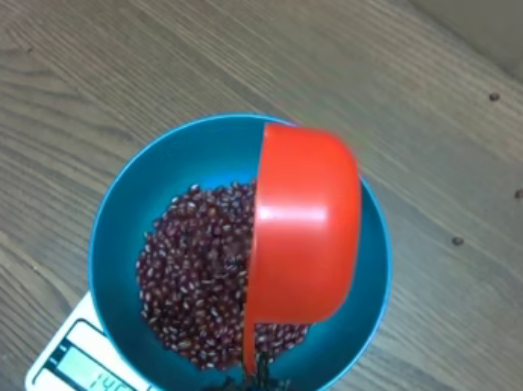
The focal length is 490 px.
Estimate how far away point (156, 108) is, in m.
0.392
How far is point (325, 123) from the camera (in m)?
0.405
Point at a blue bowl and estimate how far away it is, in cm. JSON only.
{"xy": [203, 153], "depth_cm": 31.2}
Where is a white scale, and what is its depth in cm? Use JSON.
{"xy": [82, 381], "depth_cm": 33.1}
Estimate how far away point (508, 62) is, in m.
0.425
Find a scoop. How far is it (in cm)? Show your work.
Pixel: (308, 181)
Edges: (251, 248), (356, 258)
Span in the image = √((356 − 251)² + (258 − 248)²) = 105 px
Real span ≈ 3.0 cm
Depth = focal length × real span ÷ span in the image = 490 × 3.0 ÷ 105 = 14.0 cm
